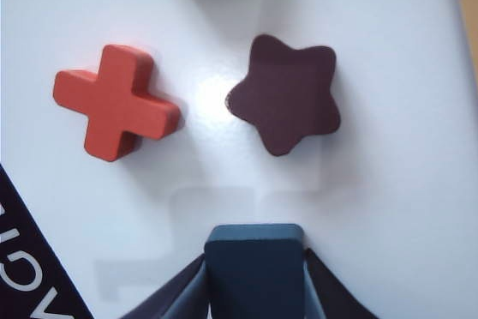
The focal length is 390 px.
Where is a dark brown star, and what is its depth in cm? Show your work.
Location: (283, 96)
Edge pixels: (274, 154), (295, 50)
Apparent size = √((295 − 274)² + (154 − 50)²) = 106 px
Real size ≈ 3.0 cm
Distance from the camera = focal length × real size / apparent size = 390 × 3.0 / 106 = 11.0 cm
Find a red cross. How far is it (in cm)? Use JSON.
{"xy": [116, 103], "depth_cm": 11.9}
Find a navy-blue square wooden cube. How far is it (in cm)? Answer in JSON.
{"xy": [253, 260], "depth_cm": 12.3}
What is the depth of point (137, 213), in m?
0.145
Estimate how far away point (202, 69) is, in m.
0.126
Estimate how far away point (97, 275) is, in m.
0.156
